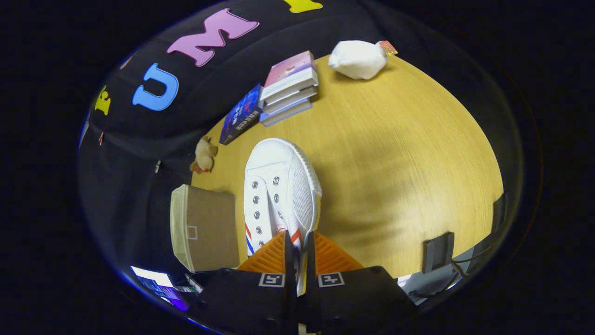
**Question:** Depth-wise, the small tan toy seen at (204, 155) or the storage box seen at (204, 228): which comes first?
**Answer:** The storage box is closer to the camera.

**Question:** What distance is there between the small tan toy seen at (204, 155) and the table seen at (395, 163)? A rough figure will do.
**Answer:** I'd say 71 cm.

**Question:** i need the depth for the table seen at (395, 163)
A rough figure will do.
**Answer:** Its depth is about 23 cm.

**Question:** the depth at the spot at (228, 178)? A rough figure will do.
**Answer:** Roughly 51 cm from the viewpoint.

**Question:** Could you estimate how far the spot at (273, 247) is from the camera? A rough figure will do.
**Answer:** Close to 11 cm.

**Question:** how far is the storage box seen at (204, 228) from the blue book seen at (241, 115) in real life
A rough figure will do.
**Answer:** That's roughly 42 cm.

**Question:** How far does the camera sit from the blue book seen at (241, 115)? A rough figure will do.
**Answer:** Around 46 cm.

